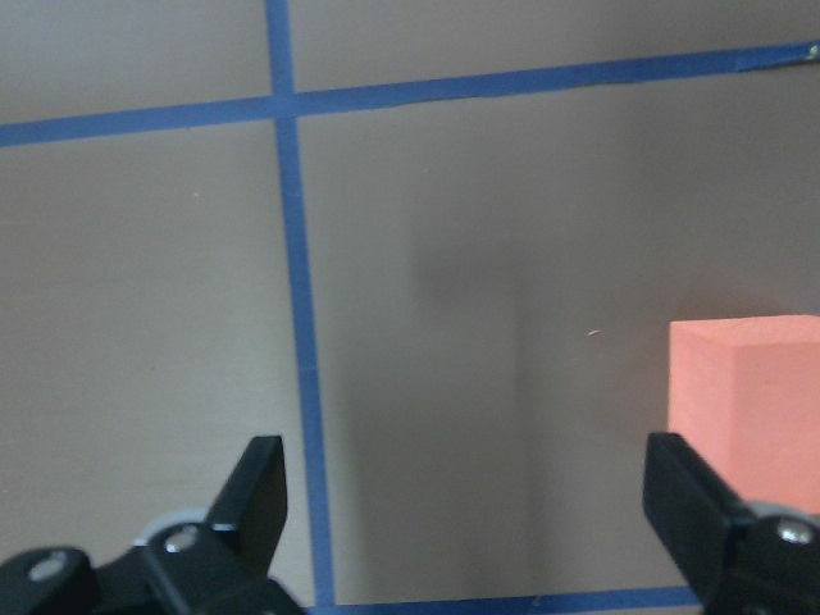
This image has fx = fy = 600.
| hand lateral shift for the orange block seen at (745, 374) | right by 10.0 cm |
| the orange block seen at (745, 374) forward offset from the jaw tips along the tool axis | 5.3 cm |
